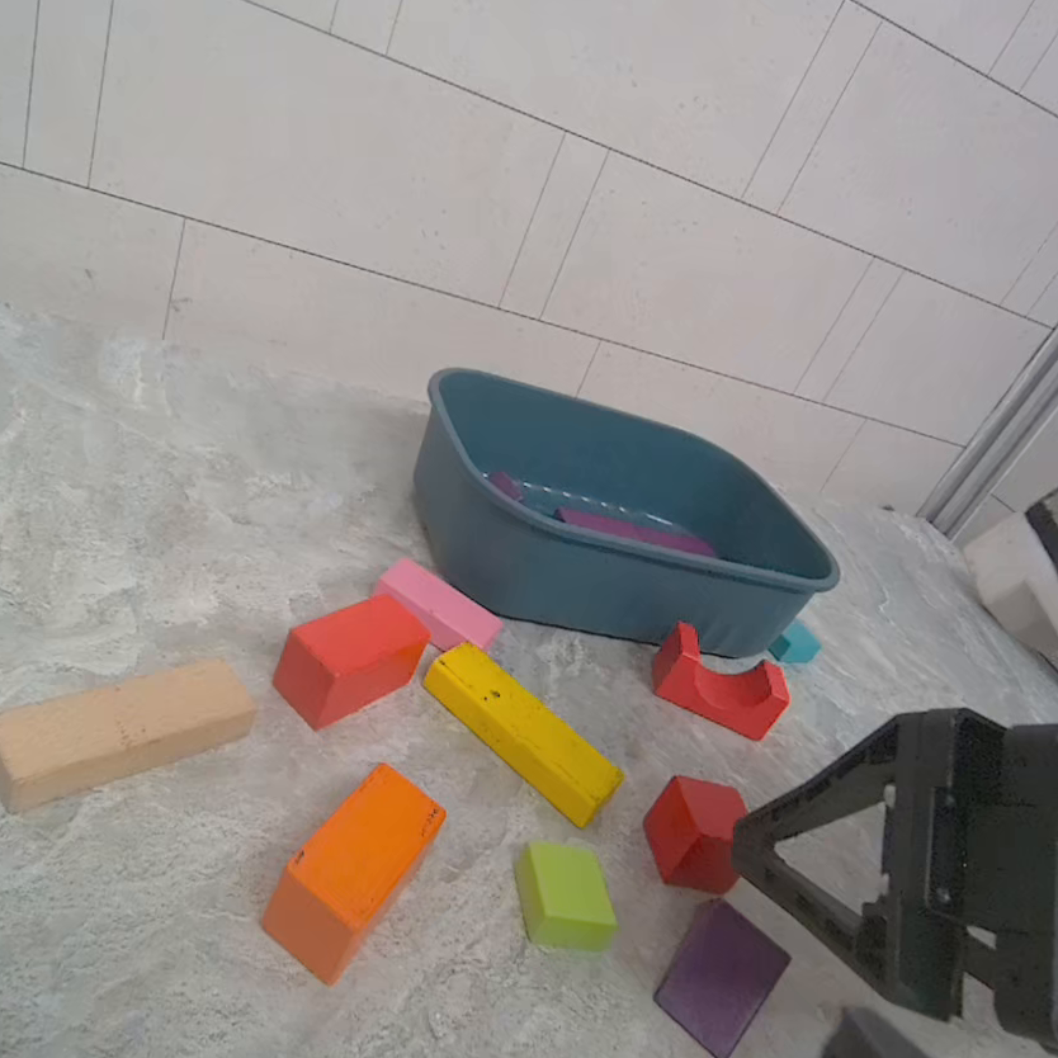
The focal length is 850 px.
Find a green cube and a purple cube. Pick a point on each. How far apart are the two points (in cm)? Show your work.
Green cube: pixel (563, 896), depth ≈ 31.3 cm
Purple cube: pixel (723, 969), depth ≈ 31.9 cm
Offset in the image plane ≈ 6.7 cm
Depth offset = 31.9 − 31.3 = 0.6 cm
Total distance = √(offset in the image plane² + depth offset²) = √(6.7² + 0.6²) = 6.7 cm
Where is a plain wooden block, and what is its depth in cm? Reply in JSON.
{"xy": [132, 726], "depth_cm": 30.2}
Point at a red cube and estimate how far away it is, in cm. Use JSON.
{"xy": [690, 826], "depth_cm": 35.2}
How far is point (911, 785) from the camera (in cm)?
23.7
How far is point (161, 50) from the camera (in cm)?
53.1
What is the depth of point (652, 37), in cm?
61.7
